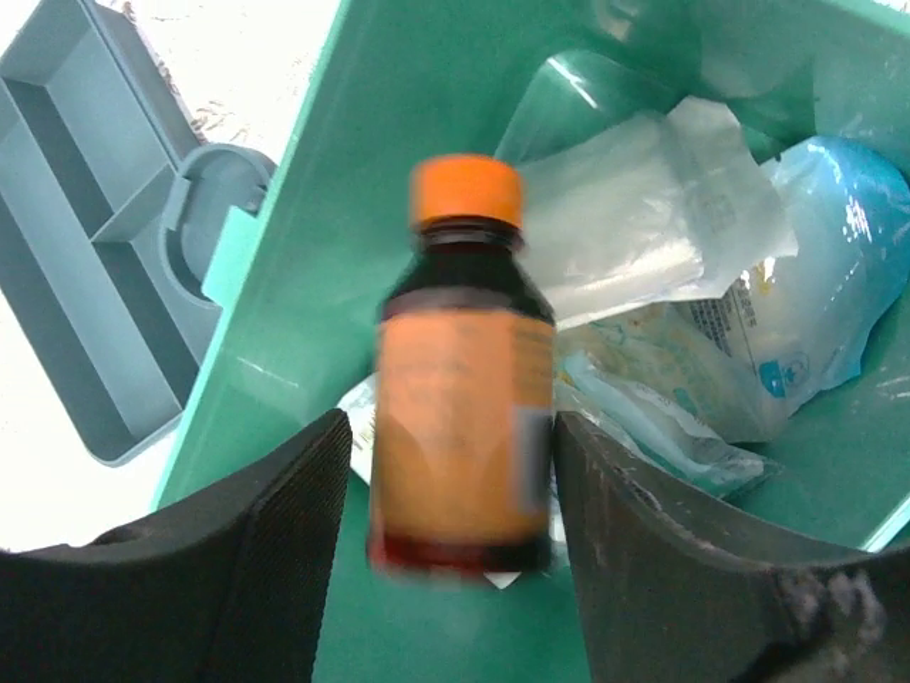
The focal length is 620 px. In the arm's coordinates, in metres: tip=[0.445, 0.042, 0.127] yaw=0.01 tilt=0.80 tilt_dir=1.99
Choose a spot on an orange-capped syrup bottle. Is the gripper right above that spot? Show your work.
Orange-capped syrup bottle: pixel (464, 420)
Where the gripper would land: (451, 424)
Offset right in the image ≈ 0.012 m
Offset up in the image ≈ 0.008 m
Image right, in the arm's axes = (cos(yaw), sin(yaw)) = (cos(0.01), sin(0.01)) = (1.000, 0.010)
Image up, in the arm's axes = (-sin(yaw), cos(yaw)) = (-0.010, 1.000)
Move = offset right × image right + offset up × image up = 0.012 × (1.000, 0.010) + 0.008 × (-0.010, 1.000) = (0.012, 0.008) m
Goal = tip + move = (0.445, 0.042) + (0.012, 0.008) = (0.457, 0.050) m
Distance to move = √(0.012² + 0.008²) = 0.014 m
Lined up (within 0.02 m)? 0.014 < 0.02, so yes
